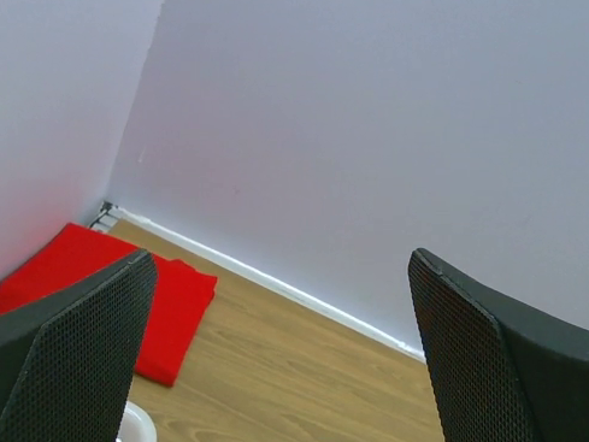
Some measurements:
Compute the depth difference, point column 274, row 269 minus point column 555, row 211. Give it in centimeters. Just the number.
13.9

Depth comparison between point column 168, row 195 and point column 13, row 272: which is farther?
point column 168, row 195

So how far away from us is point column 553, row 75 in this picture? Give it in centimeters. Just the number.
65.2

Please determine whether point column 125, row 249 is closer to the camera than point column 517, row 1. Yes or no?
no

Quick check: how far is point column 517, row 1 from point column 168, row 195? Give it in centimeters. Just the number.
62.6

